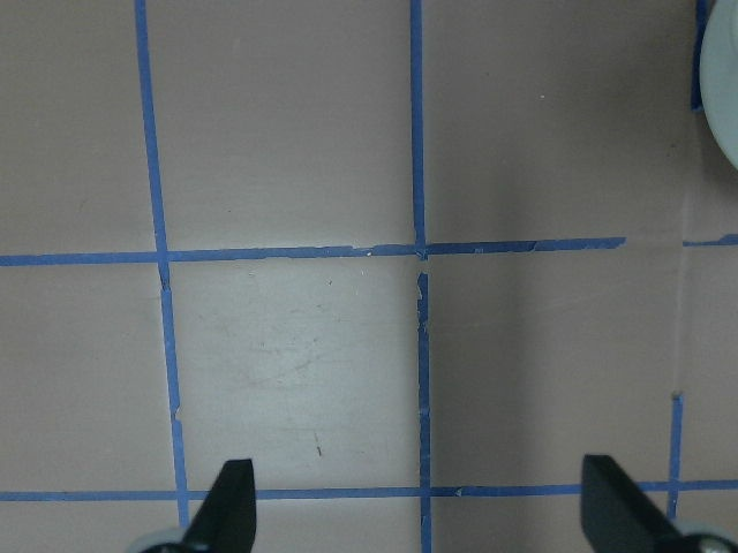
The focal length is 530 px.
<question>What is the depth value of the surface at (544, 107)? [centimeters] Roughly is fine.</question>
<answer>47 cm.</answer>
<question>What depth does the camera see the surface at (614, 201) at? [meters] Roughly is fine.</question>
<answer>About 0.48 m from the camera.</answer>
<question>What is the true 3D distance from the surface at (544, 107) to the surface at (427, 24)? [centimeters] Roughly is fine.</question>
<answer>Just about 12 cm.</answer>
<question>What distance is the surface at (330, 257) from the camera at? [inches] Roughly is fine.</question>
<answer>19 in.</answer>
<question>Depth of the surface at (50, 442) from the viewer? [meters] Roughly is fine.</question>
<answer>It's about 0.52 m away.</answer>
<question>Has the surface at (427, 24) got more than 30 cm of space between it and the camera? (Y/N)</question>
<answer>Y.</answer>
